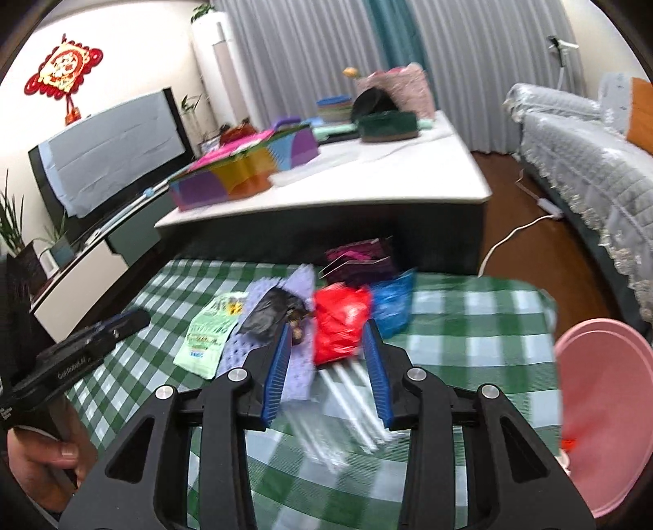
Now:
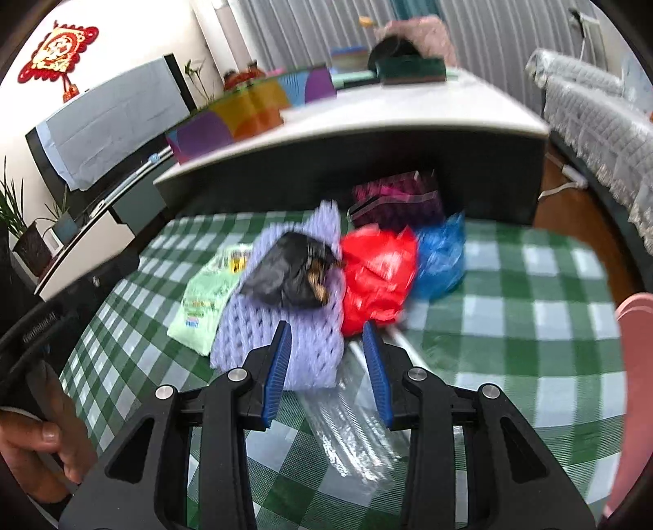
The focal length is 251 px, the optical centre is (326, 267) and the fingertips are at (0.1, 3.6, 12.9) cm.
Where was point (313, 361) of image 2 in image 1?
[292, 381]
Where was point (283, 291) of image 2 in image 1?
[270, 332]
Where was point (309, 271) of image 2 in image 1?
[290, 318]
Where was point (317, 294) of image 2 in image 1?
[295, 335]
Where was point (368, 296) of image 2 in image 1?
[331, 336]
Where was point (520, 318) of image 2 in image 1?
[456, 350]
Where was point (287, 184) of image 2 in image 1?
[273, 241]
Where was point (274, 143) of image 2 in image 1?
[263, 209]
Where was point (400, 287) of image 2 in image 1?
[355, 330]
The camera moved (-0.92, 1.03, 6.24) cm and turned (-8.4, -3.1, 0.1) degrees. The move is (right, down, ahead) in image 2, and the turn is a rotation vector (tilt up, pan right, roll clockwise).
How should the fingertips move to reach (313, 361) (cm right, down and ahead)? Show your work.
Same point in image 1: (292, 381)
Lens distortion: too large to triangulate
Depth ≈ 13.2 cm
Right of the camera ≈ -0.7 cm
Down from the camera ≈ 5.2 cm
From the fingertips = (right, down, depth) - fingertips = (-0.7, 5.2, 13.2) - (0.1, 3.6, 12.9) = (-0.8, 1.6, 0.3) cm
Between the fingers? maybe
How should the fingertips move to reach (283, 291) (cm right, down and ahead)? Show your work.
Same point in image 1: (270, 332)
Lens distortion: small
With the camera's turn undone = (270, 332) rotated by (8.4, 3.1, -0.1) degrees = (285, 294)
Shift in y = 294 - 291 = 3 px, too small to triangulate
Depth ≈ 15.5 cm
Right of the camera = (x - centre x) × depth / focal length = (283 - 326) × 15.5 / 251 = -2.7 cm
Down from the camera = (y - centre y) × depth / focal length = (291 - 267) × 15.5 / 251 = 1.5 cm
From the fingertips = (right, down, depth) - fingertips = (-2.7, 1.5, 15.5) - (0.1, 3.6, 12.9) = (-2.8, -2.1, 2.6) cm
Between the fingers? no
